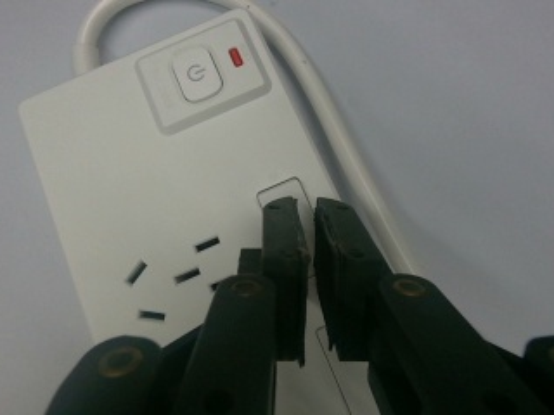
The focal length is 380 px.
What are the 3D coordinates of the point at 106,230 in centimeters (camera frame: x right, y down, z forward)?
(-5.3, 0.7, 11.6)

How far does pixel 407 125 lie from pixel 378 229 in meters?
0.044

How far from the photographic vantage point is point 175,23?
152 millimetres

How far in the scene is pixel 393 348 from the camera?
0.199ft

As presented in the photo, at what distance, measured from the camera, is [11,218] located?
0.475 ft

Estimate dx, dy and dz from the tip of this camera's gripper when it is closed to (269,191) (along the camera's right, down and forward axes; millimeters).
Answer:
(-9, -11, 2)

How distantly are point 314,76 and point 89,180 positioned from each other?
0.086m

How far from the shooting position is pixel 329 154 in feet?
0.457

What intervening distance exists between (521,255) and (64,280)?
6.52 inches

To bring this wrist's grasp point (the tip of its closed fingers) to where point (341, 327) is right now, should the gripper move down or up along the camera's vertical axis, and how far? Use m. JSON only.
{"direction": "down", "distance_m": 0.017}

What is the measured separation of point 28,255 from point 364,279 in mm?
132

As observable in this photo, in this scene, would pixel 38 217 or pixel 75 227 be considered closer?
pixel 75 227

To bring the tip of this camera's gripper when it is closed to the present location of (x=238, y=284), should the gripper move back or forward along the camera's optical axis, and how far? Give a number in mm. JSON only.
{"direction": "back", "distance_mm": 43}

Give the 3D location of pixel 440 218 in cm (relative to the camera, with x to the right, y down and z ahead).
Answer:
(5.8, 0.4, 13.5)

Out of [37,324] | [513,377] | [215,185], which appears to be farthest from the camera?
[37,324]

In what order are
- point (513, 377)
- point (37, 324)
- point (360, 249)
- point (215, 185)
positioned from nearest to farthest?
point (513, 377) → point (360, 249) → point (215, 185) → point (37, 324)

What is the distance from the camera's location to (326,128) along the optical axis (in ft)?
0.443

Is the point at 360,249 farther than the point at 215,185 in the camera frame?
No

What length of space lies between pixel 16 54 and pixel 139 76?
0.078m

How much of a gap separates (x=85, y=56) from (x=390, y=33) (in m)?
0.120

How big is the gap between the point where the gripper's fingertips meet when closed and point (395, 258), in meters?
0.032

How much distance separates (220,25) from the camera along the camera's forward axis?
123mm

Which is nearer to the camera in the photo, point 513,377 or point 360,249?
point 513,377

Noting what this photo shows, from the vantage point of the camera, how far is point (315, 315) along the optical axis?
9.0 cm

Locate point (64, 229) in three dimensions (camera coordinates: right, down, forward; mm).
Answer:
(-68, 7, 118)

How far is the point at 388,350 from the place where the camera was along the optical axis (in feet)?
0.212

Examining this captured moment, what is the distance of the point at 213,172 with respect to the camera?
0.381ft
